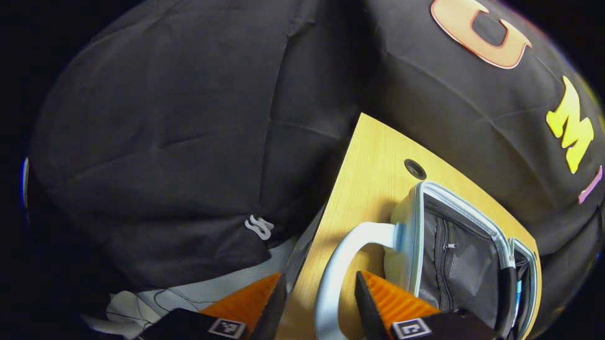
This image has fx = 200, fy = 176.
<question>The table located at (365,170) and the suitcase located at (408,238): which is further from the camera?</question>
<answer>The table</answer>
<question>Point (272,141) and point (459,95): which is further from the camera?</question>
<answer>Point (272,141)</answer>
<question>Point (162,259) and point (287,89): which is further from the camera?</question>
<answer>Point (162,259)</answer>
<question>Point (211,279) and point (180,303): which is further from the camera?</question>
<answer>Point (211,279)</answer>
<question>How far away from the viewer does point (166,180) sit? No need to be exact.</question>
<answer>401 mm</answer>
